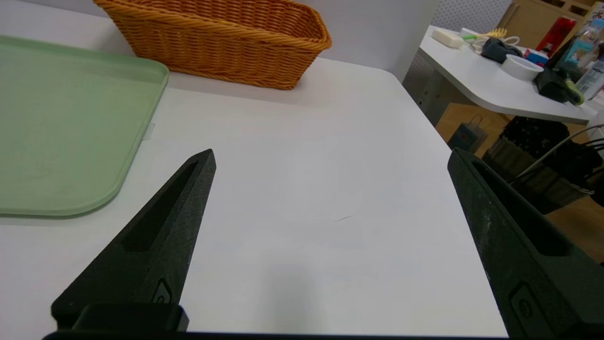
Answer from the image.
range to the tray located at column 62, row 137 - 28.4 cm
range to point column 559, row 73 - 87.3 cm
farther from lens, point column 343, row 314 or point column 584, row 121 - Point column 584, row 121
